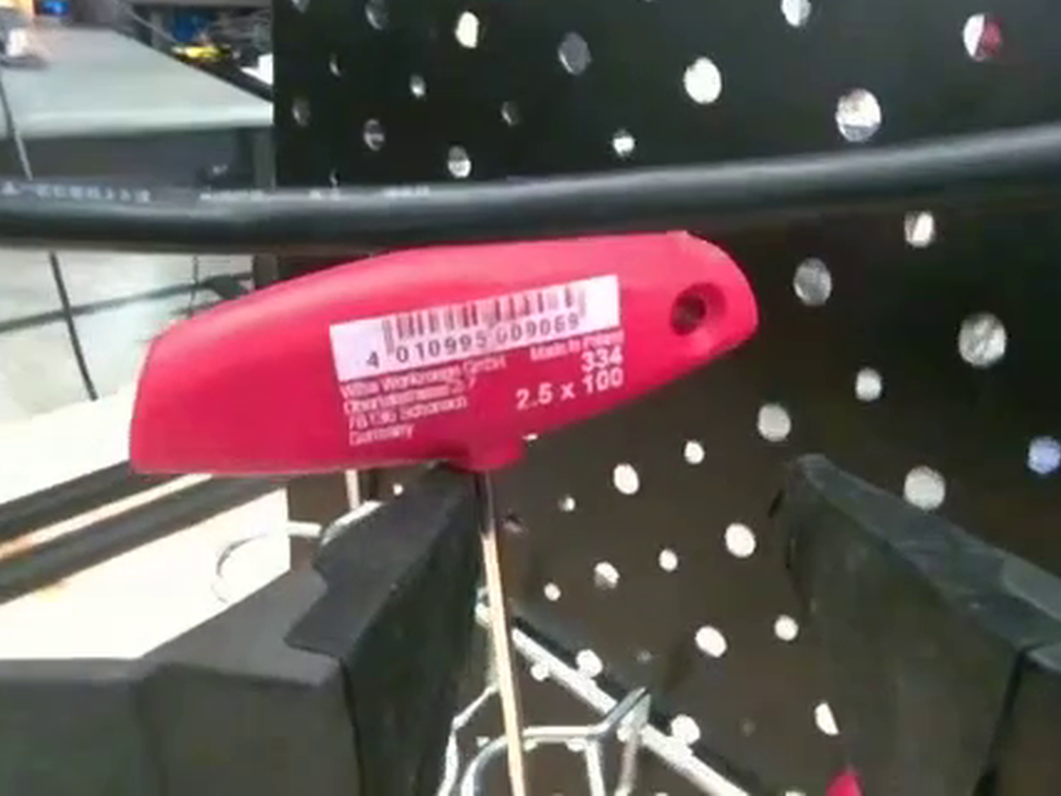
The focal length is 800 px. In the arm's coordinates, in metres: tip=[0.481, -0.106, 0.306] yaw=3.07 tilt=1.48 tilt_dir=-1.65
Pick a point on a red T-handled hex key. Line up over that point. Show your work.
Red T-handled hex key: at (425, 353)
Where the gripper would land: (640, 485)
Error right in the image: about -0.028 m
Error up in the image: about -0.009 m, ignoring height (the point only appears above the landing spot because of the viewpoint)
Image right, in the arm's axes = (cos(yaw), sin(yaw)) = (cos(3.07), sin(3.07)) = (-0.997, 0.072)
Image up, in the arm's axes = (-sin(yaw), cos(yaw)) = (-0.072, -0.997)
Move = error right * image right + error up * image up = -0.028 * (-0.997, 0.072) + (-0.009) * (-0.072, -0.997) = (0.029, 0.007) m
New position = tip + move = (0.481, -0.106) + (0.029, 0.007) = (0.510, -0.099) m
Distance to move = sqrt(0.029^2 + 0.007^2) = 0.030 m
Lined up before the move (within 0.02 m)? 0.030 >= 0.02, so no
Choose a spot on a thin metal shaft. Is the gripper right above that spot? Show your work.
Thin metal shaft: at (484, 482)
Where the gripper would land: (640, 485)
Error right in the image: about -0.021 m
Error up in the image: about -0.007 m
Image right, in the arm's axes = (cos(yaw), sin(yaw)) = (cos(3.07), sin(3.07)) = (-0.997, 0.072)
Image up, in the arm's axes = (-sin(yaw), cos(yaw)) = (-0.072, -0.997)
Move = error right * image right + error up * image up = -0.021 * (-0.997, 0.072) + (-0.007) * (-0.072, -0.997) = (0.021, 0.005) m
New position = tip + move = (0.481, -0.106) + (0.021, 0.005) = (0.502, -0.101) m
Distance to move = sqrt(0.021^2 + 0.005^2) = 0.022 m
Lined up (within 0.02 m)? 0.022 >= 0.02, so no
